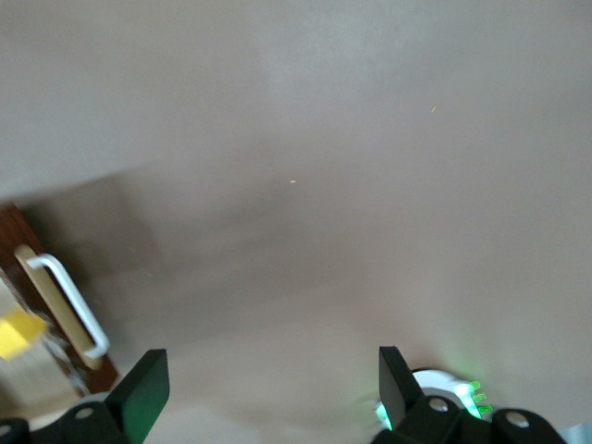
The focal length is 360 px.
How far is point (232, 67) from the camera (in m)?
0.536
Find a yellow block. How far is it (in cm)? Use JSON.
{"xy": [21, 327], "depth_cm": 49.8}
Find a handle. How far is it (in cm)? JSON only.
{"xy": [42, 261], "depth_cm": 48.9}
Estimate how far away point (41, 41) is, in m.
0.528
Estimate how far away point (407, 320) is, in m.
0.685
